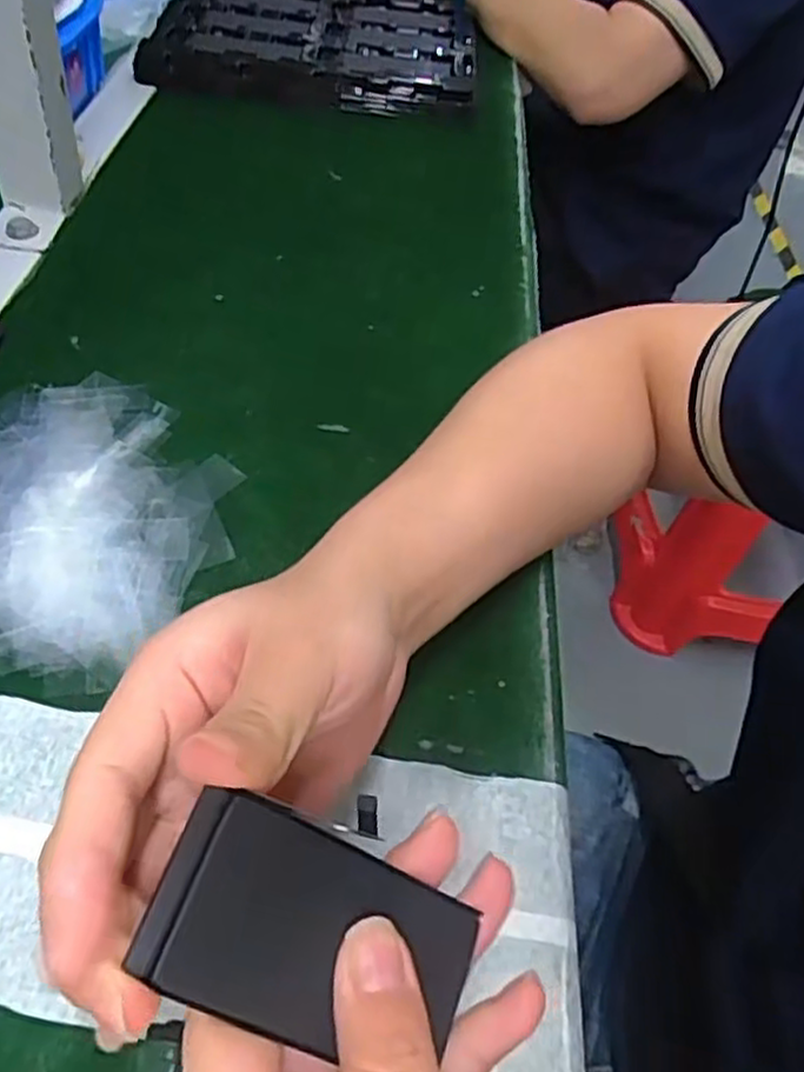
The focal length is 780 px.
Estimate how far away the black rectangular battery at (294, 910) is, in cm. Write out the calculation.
Opposite edges: (162, 876), (461, 1000)
Actual span: about 6.9 cm
Apparent span = sqrt((461 - 162)^2 + (1000 - 876)^2) = 324 px
Depth = focal length * actual span / apparent span = 780 * 6.9 / 324 = 16.6 cm
